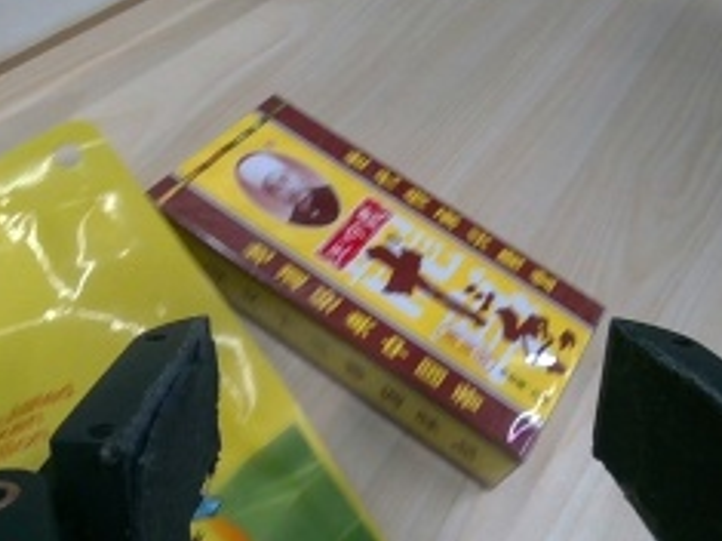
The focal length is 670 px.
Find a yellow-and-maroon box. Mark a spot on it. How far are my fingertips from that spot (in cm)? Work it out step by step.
Where the fingertips would meet: at (410, 361), depth ≈ 11.2 cm
Yellow-and-maroon box: at (391, 290), depth ≈ 17.6 cm
Forward = object depth − fingertip depth = 17.6 − 11.2 = 6.4 cm
Right of the fingertips ≈ 0.1 cm
Down from the fingertips ≈ -1.5 cm
Total distance = √(forward² + right² + down²) = √(6.4² + 0.1² + (-1.5)²) = 6.6 cm
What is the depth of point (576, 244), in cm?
23.7
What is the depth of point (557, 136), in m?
0.266
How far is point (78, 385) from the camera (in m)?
0.151
